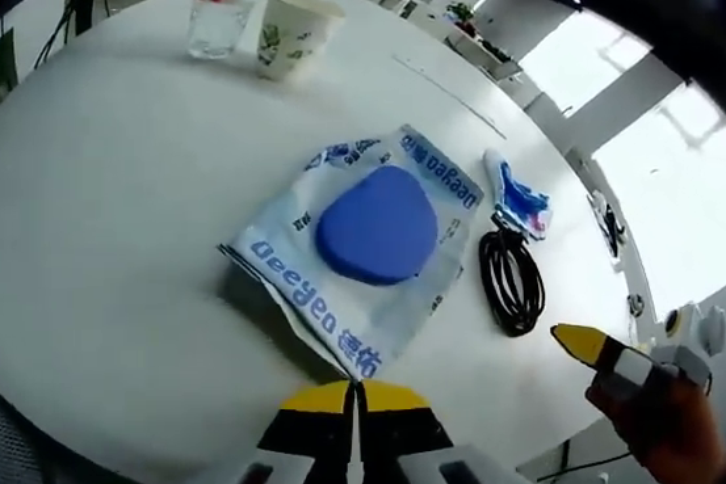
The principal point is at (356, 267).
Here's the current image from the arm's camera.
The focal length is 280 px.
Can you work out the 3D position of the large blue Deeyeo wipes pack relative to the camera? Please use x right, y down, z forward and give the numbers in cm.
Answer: [0.3, 3.6, 15.3]
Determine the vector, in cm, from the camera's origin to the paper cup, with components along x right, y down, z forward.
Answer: [-3.6, -18.6, 16.3]
